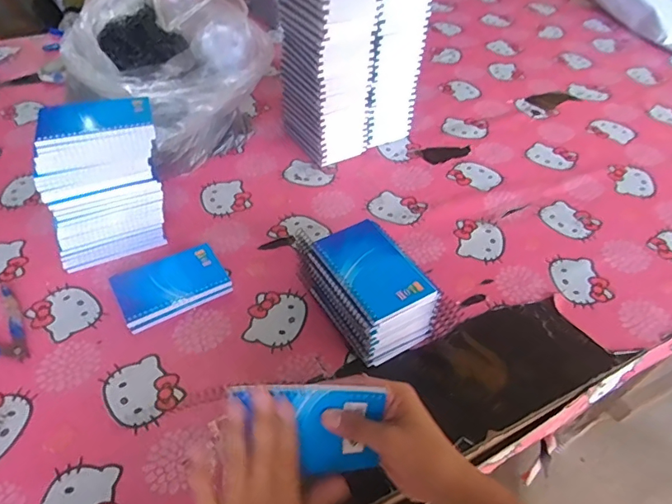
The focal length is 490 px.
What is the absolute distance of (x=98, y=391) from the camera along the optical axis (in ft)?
1.710

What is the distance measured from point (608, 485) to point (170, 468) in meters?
1.438

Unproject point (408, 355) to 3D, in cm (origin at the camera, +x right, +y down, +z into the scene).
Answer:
(8.5, 12.3, 57.6)

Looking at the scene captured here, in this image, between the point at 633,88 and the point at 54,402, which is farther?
the point at 633,88

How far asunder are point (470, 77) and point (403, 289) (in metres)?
0.739

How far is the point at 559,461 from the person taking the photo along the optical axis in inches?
55.97

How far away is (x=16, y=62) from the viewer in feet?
3.472

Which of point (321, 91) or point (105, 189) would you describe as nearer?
point (105, 189)

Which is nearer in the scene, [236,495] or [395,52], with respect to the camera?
[236,495]

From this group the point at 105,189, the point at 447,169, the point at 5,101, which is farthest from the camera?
the point at 5,101

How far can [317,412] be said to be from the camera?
40.9 centimetres

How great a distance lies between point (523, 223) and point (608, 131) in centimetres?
37.8

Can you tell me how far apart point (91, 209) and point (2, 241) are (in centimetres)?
16.5

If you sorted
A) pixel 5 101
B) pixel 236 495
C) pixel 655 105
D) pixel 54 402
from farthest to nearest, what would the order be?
pixel 655 105
pixel 5 101
pixel 54 402
pixel 236 495

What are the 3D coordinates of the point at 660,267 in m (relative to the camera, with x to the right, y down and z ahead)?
(0.461, 0.023, 0.714)

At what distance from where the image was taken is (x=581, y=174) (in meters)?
0.861

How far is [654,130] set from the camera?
100.7 cm

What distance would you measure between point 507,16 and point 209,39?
0.914 m

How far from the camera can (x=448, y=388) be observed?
54.9 centimetres

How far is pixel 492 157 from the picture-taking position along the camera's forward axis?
2.889ft

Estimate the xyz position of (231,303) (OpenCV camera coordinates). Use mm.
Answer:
(-133, 66, 612)

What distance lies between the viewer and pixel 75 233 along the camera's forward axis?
62.0 cm

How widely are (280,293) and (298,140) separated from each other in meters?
0.337
